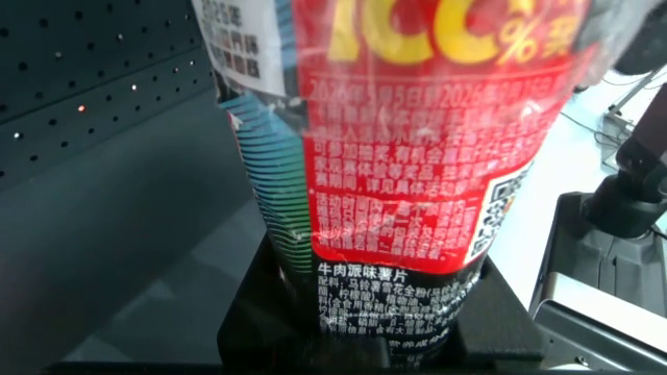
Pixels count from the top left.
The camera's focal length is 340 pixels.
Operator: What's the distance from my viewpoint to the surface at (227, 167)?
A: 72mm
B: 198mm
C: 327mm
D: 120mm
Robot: C: 327mm
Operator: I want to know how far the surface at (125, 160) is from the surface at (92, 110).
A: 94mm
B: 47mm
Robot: B: 47mm
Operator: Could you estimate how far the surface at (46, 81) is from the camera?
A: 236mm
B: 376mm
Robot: A: 236mm
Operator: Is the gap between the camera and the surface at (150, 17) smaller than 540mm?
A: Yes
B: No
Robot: A: Yes
